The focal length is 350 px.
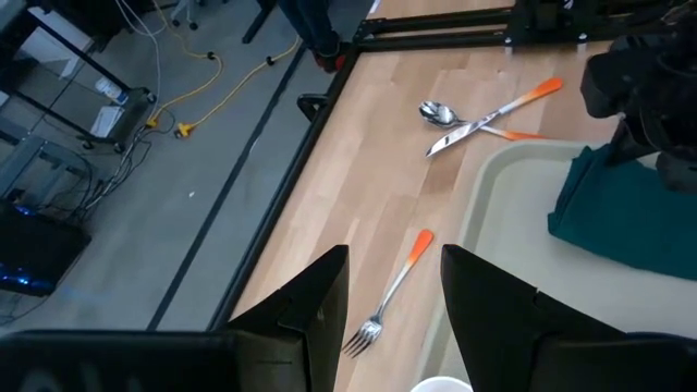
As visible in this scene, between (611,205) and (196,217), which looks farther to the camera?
(196,217)

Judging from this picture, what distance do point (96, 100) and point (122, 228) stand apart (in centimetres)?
160.9

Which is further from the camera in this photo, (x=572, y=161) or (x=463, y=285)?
(x=572, y=161)

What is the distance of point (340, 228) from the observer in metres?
0.58

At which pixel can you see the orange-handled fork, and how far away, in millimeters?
(394, 285), 494 millimeters

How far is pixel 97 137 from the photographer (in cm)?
302.0

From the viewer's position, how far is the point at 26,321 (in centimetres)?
244.9

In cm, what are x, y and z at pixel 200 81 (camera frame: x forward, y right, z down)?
(303.4, -130.6, -102.6)

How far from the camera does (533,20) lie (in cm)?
56.9

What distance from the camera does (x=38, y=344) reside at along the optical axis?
36 mm

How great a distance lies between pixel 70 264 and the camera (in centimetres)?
257.5

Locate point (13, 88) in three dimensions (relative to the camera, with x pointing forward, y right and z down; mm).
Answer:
(2663, -2578, -846)

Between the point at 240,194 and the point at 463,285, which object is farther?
the point at 240,194

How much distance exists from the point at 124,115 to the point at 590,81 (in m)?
3.62

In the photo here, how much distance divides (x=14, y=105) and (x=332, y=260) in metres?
4.04

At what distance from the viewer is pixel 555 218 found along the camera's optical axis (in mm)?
429

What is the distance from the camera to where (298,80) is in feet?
8.00

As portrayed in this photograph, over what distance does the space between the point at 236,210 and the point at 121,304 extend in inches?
36.15
